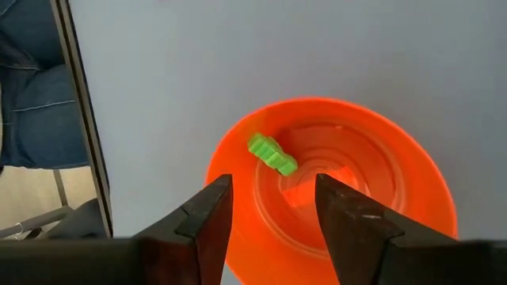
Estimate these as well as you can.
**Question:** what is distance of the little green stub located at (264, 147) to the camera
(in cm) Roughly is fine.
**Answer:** 15cm

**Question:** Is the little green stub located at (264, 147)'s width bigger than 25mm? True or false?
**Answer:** false

